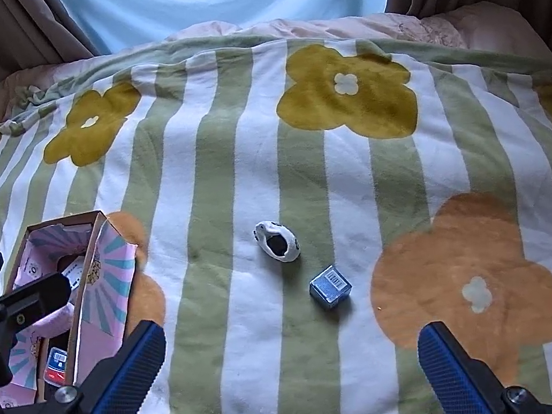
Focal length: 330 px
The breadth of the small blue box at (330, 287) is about 4.0 cm.
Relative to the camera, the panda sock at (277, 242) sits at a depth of 37.1 cm.
